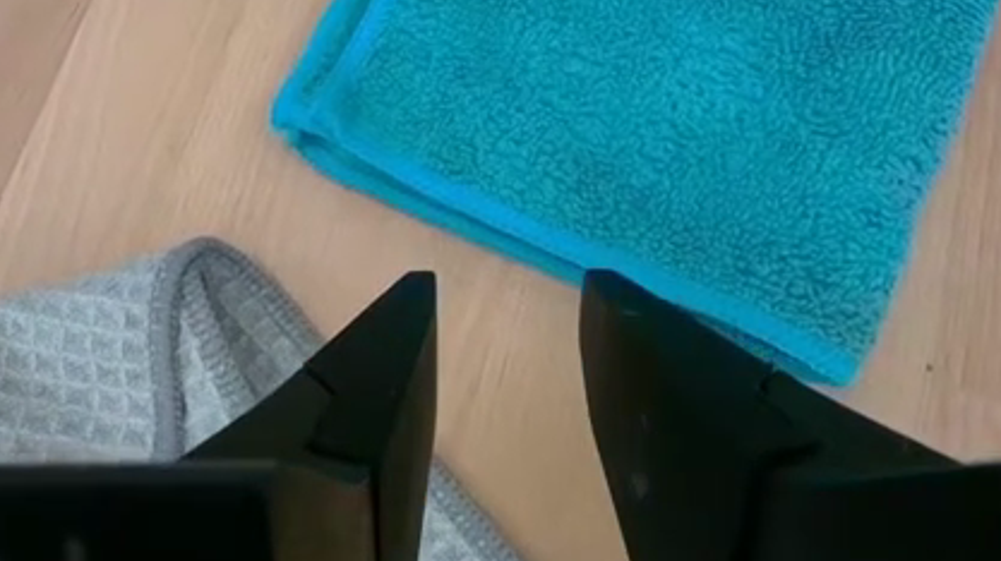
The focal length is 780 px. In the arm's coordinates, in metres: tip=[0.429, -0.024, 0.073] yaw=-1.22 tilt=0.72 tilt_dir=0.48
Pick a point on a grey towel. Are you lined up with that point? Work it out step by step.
Grey towel: at (20, 391)
Spot straight below the gripper: (516, 379)
Offset right in the image ~ -0.110 m
Offset up in the image ~ -0.003 m
Image right, in the arm's axes = (cos(yaw), sin(yaw)) = (cos(-1.22), sin(-1.22)) = (0.344, -0.939)
Image up, in the arm's axes = (-sin(yaw), cos(yaw)) = (0.939, 0.344)
Move = offset right * image right + offset up * image up = -0.110 * (0.344, -0.939) + (-0.003) * (0.939, 0.344) = (-0.041, 0.102) m
Target = tip + move = (0.429, -0.024) + (-0.041, 0.102) = (0.388, 0.078) m
Distance to move = sqrt((-0.041)**2 + 0.102**2) = 0.110 m
Lined up (within 0.02 m)? 0.110 >= 0.02, so no
